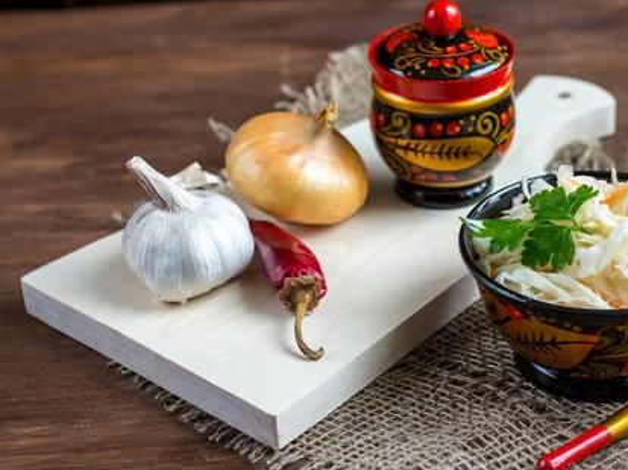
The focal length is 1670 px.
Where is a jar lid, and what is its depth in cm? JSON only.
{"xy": [442, 58], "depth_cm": 88.5}
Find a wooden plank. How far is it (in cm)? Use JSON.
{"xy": [346, 322], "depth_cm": 82.9}
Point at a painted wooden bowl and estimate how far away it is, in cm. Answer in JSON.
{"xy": [598, 332], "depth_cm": 76.0}
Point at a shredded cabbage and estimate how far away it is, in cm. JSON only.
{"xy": [613, 247], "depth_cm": 77.4}
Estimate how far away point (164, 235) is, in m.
0.824
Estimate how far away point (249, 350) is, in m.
0.806
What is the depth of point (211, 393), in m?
0.785
